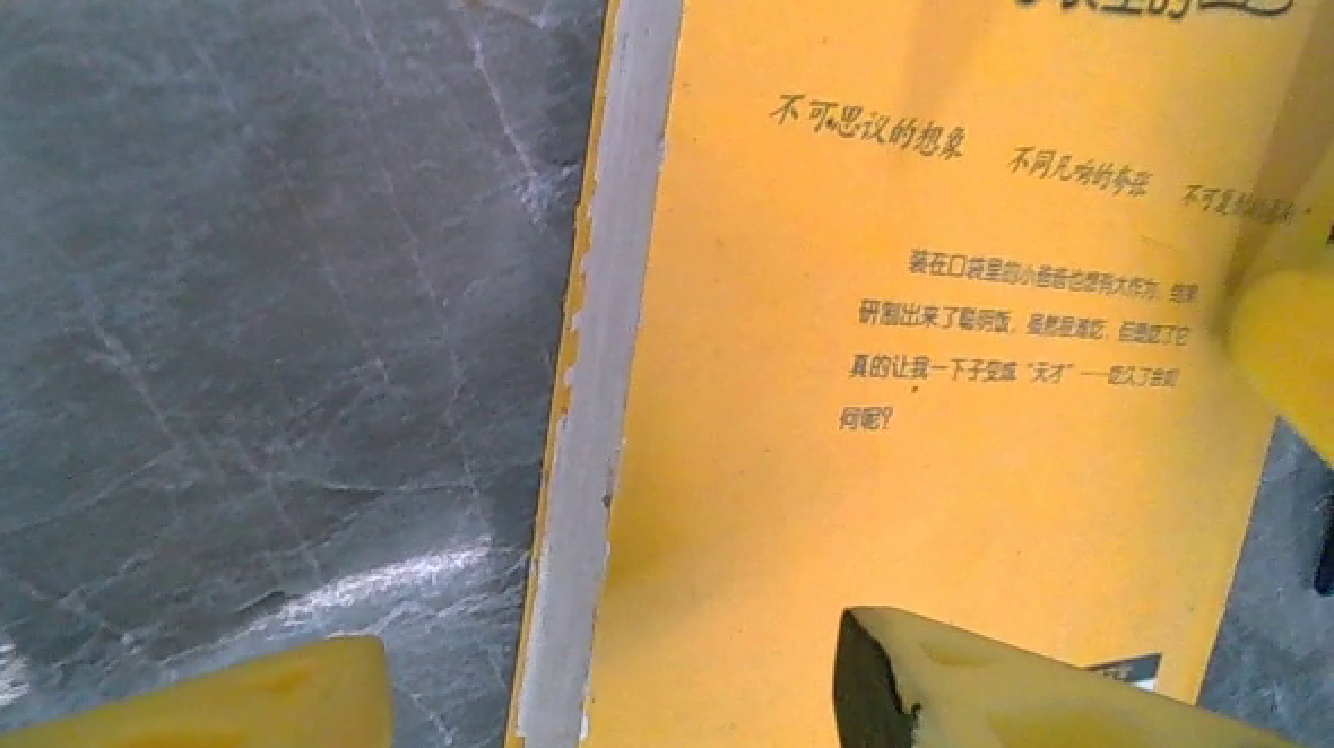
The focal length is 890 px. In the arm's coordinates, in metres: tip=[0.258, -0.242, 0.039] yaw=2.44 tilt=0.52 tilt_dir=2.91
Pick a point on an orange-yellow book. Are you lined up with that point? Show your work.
Orange-yellow book: at (950, 349)
Going straight down, the gripper lands at: (521, 555)
Offset right in the image ≈ 0.060 m
Offset up in the image ≈ 0.022 m
Image right, in the arm's axes = (cos(yaw), sin(yaw)) = (cos(2.44), sin(2.44)) = (-0.764, 0.645)
Image up, in the arm's axes = (-sin(yaw), cos(yaw)) = (-0.645, -0.764)
Move = offset right · image right + offset up · image up = 0.060 · (-0.764, 0.645) + 0.022 · (-0.645, -0.764) = (-0.060, 0.022) m
Goal = tip + move = (0.258, -0.242) + (-0.060, 0.022) = (0.198, -0.220) m
Length of the move = √((-0.060)² + 0.022²) = 0.064 m
Lined up (within 0.02 m)? 0.064 ≥ 0.02, so no
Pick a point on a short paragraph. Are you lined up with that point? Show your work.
Short paragraph: at (1018, 335)
Going straight down, the gripper lands at: (521, 555)
Offset right in the image ≈ 0.074 m
Offset up in the image ≈ 0.023 m
Image right, in the arm's axes = (cos(yaw), sin(yaw)) = (cos(2.44), sin(2.44)) = (-0.764, 0.645)
Image up, in the arm's axes = (-sin(yaw), cos(yaw)) = (-0.645, -0.764)
Move = offset right · image right + offset up · image up = 0.074 · (-0.764, 0.645) + 0.023 · (-0.645, -0.764) = (-0.071, 0.030) m
Goal = tip + move = (0.258, -0.242) + (-0.071, 0.030) = (0.187, -0.212) m
Length of the move = √((-0.071)² + 0.030²) = 0.077 m
Lined up (within 0.02 m)? 0.077 ≥ 0.02, so no
